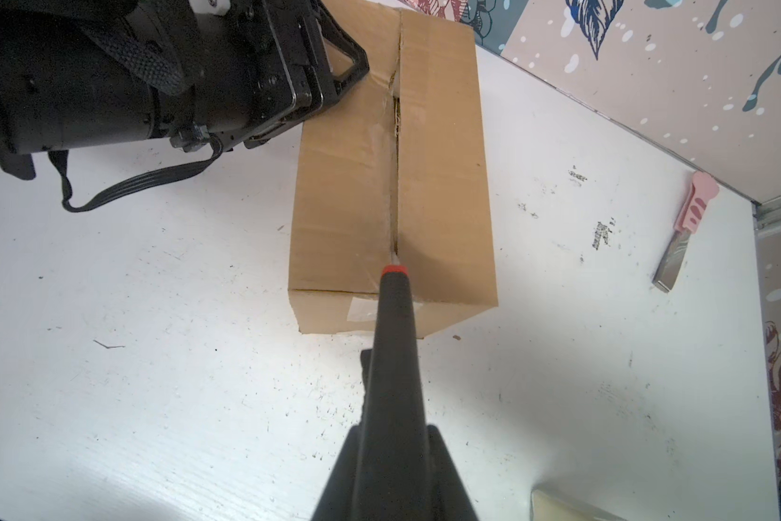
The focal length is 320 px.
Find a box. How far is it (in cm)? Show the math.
Pixel: (390, 186)
Edge pixels: (298, 160), (485, 167)
Size in pixels = sqrt((485 - 298)^2 + (167 - 160)^2) = 187 px
True size: about 13.0 cm
Distance = focal length * true size / size in pixels = 320 * 13.0 / 187 = 22.2 cm
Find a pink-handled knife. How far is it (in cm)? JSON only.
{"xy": [704, 188], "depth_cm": 50.9}
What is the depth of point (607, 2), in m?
0.46
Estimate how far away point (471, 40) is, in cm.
27.2
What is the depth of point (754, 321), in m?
0.47
